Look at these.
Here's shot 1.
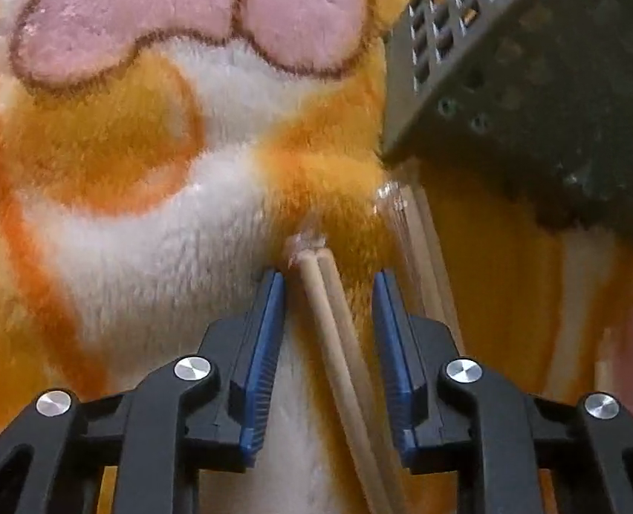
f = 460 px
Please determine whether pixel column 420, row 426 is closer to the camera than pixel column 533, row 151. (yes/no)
yes

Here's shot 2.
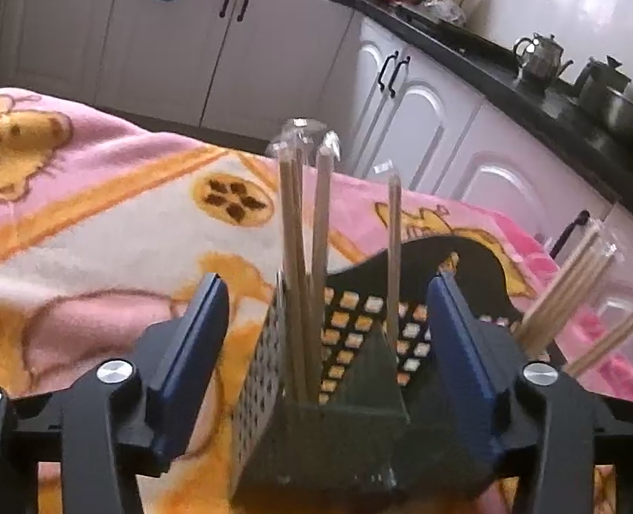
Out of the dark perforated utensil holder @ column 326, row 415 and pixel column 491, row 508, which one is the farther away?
pixel column 491, row 508

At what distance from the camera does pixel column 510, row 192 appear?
77.9 centimeters

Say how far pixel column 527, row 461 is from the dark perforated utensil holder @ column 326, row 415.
13.1 centimeters

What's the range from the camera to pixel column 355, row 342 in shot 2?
26.5 centimeters

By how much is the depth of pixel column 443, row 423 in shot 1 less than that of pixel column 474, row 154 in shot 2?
80.6 centimeters

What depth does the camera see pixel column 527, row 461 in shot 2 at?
6.7 centimeters

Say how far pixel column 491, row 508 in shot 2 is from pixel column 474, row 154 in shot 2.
74.3 centimeters

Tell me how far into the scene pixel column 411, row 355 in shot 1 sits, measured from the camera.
8.9 centimeters

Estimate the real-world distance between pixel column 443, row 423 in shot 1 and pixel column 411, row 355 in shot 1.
1.8 centimeters

